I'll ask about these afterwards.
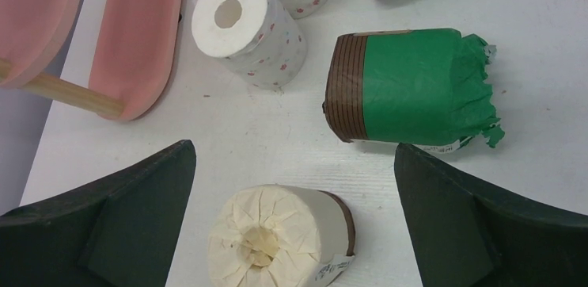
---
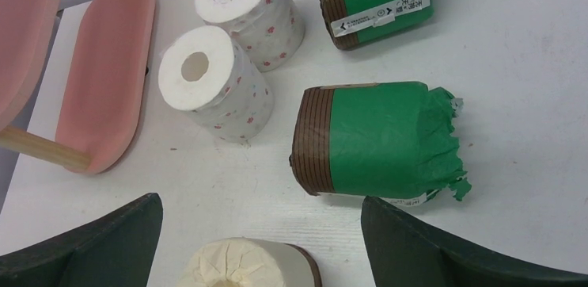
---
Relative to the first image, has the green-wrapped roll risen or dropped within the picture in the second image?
dropped
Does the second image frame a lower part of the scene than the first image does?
no
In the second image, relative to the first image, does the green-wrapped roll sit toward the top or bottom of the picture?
bottom
